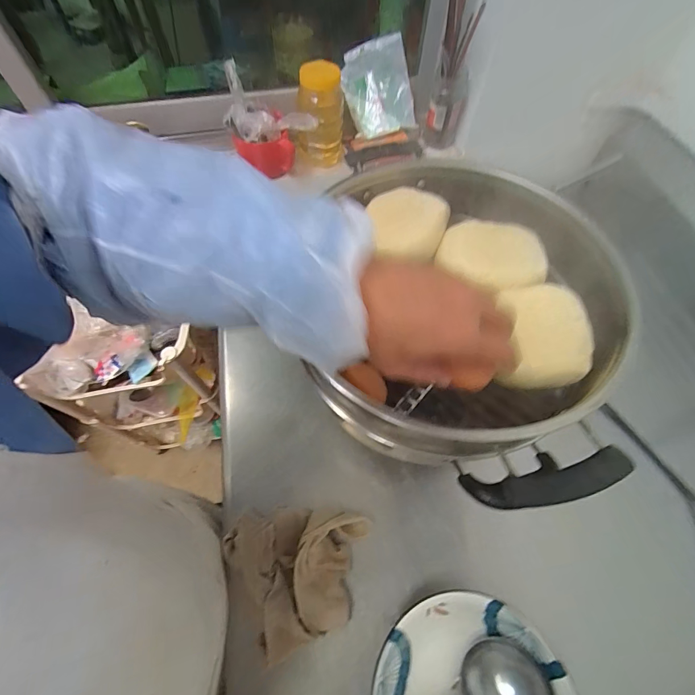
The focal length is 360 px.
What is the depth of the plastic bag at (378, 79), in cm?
70.5
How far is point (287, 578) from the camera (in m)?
0.41
